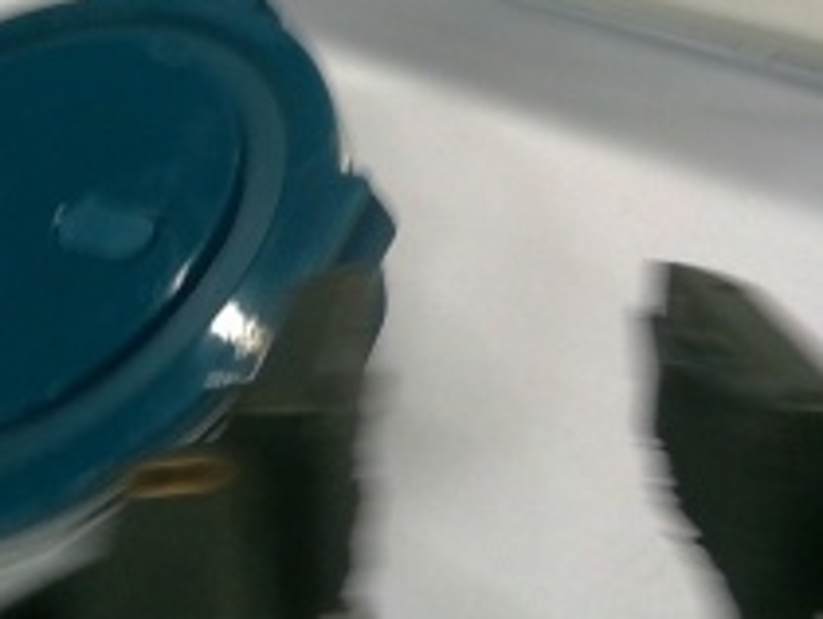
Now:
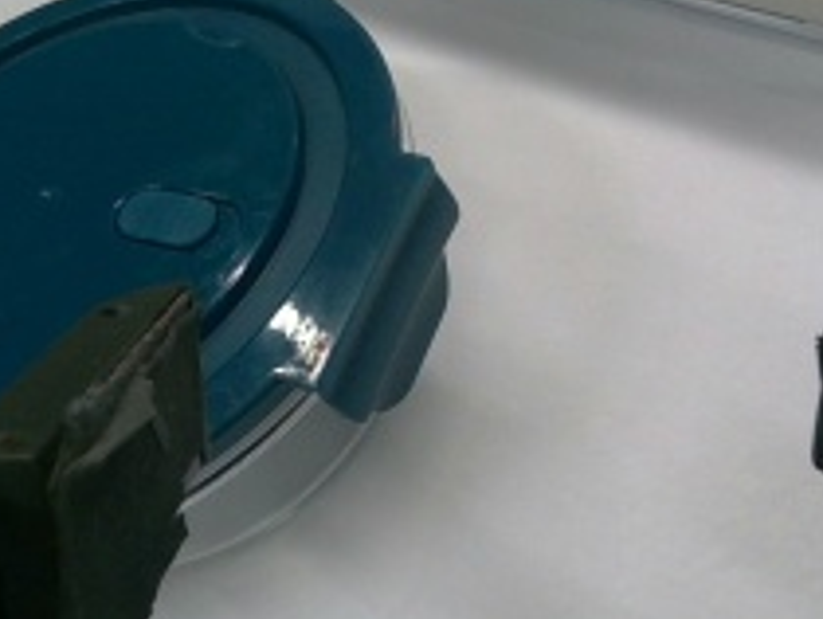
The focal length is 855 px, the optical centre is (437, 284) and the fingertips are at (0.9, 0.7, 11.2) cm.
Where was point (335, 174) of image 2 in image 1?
[273, 190]
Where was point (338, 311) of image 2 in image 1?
[271, 324]
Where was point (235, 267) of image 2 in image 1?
[171, 279]
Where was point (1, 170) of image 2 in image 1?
out of view
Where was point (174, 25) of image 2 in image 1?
[121, 44]
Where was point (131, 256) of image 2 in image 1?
[67, 267]
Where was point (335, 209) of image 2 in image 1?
[272, 224]
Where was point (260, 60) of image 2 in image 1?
[205, 79]
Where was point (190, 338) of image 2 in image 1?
[121, 350]
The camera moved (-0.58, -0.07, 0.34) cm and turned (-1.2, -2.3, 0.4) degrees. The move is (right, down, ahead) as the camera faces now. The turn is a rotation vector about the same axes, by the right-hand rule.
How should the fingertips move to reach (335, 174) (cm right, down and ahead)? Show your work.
Match in image 1: (273, 190)
Lens distortion: small
Without the rotation = (273, 190) rotated by (1.2, 2.3, -0.4) degrees = (307, 174)
Parallax in x = 307 − 335 = -28 px
Pixels from centre = 307 − 437 = -130 px
Depth = (focal length × move right − pixels from centre × move ahead) / parallax = (855 × (-0.58) − (-130) × 0.34) / (-28) = (-495.9 − (-44.2)) / (-28) = -451.7 / (-28) = 16.1 cm
Right of the camera = (x − centre x) × depth / focal length = (335 − 437) × 16.1 / 855 = -1.9 cm
Down from the camera = (y − centre y) × depth / focal length = (174 − 284) × 16.1 / 855 = -2.1 cm
Offset = (right, down, depth) − fingertips = (-1.9, -2.1, 16.1) − (0.9, 0.7, 11.2) = (-2.8, -2.8, 4.9) cm
Between the fingers? no
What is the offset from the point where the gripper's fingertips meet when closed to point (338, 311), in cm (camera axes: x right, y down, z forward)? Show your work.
Match in image 1: (271, 324)
Lens distortion: small
Without the rotation = (271, 324) rotated by (1.2, 2.3, -0.4) degrees = (307, 307)
Parallax in x = 307 − 338 = -31 px
Pixels from centre = 307 − 437 = -130 px
Depth = (focal length × move right − pixels from centre × move ahead) / parallax = (855 × (-0.58) − (-130) × 0.34) / (-31) = (-495.9 − (-44.2)) / (-31) = -451.7 / (-31) = 14.6 cm
Right of the camera = (x − centre x) × depth / focal length = (338 − 437) × 14.6 / 855 = -1.7 cm
Down from the camera = (y − centre y) × depth / focal length = (311 − 284) × 14.6 / 855 = 0.5 cm
Offset = (right, down, depth) − fingertips = (-1.7, 0.5, 14.6) − (0.9, 0.7, 11.2) = (-2.6, -0.2, 3.4) cm
Between the fingers? no
